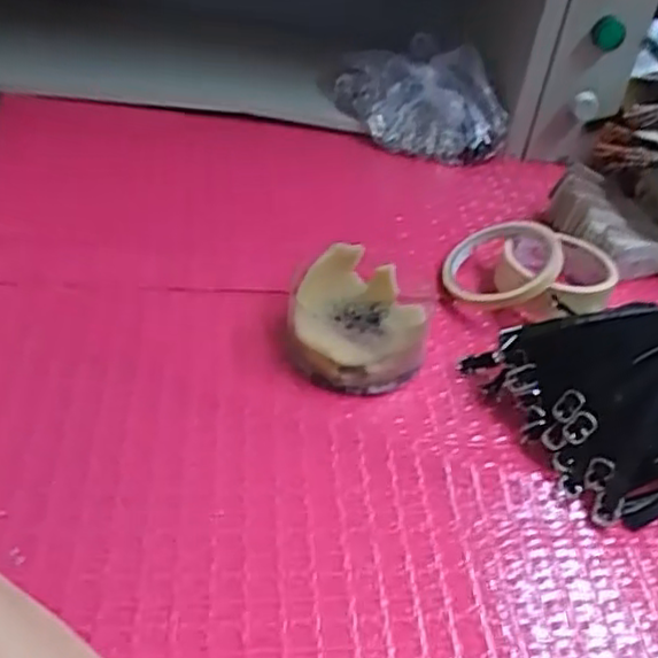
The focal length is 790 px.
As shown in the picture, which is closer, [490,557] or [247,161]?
[490,557]

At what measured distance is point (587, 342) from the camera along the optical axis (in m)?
0.484

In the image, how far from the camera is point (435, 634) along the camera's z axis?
0.381 meters

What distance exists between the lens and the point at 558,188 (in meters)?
0.704

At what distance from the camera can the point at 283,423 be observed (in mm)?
481

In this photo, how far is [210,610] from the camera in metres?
0.375

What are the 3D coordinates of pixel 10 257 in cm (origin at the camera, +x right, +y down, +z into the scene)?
(-21.2, -4.7, 55.0)

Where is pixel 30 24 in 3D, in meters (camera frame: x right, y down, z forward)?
(-0.324, -0.330, 0.909)

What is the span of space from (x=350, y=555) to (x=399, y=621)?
0.043 metres

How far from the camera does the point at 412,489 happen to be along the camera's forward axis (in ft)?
1.467

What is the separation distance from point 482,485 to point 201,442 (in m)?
0.169

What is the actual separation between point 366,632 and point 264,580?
56 mm

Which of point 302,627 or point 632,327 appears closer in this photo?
point 302,627

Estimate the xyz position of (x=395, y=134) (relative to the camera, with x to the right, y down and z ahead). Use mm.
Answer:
(67, -193, 798)

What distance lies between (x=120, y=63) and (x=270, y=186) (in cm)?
24.3

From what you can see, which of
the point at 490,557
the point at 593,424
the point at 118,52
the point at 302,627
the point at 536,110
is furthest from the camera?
the point at 118,52

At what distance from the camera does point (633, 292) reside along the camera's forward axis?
635mm

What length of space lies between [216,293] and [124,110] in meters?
0.319

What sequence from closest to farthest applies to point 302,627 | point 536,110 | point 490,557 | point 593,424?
point 302,627 → point 490,557 → point 593,424 → point 536,110

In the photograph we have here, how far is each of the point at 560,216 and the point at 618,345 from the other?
24.6cm

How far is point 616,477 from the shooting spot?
1.475 feet

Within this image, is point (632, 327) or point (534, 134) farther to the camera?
point (534, 134)

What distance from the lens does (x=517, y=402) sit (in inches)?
19.71
